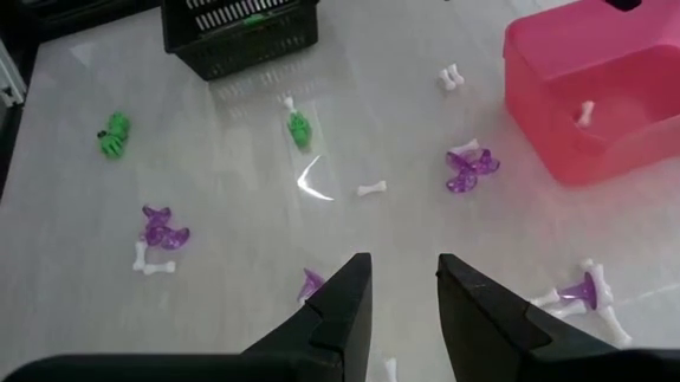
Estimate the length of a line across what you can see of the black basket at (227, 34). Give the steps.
Real span: about 14.7 cm
Edges: (164, 40), (316, 40)
Apparent span = 316 - 164 = 152 px
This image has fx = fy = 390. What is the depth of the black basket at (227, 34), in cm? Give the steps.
Depth = focal length * real span / apparent span = 390 * 14.7 / 152 = 37.7 cm
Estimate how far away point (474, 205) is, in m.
0.292
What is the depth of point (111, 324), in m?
0.285
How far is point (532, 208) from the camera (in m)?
0.285
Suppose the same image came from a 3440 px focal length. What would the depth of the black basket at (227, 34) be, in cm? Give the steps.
Depth = focal length * real span / apparent span = 3440 * 14.7 / 152 = 332.7 cm
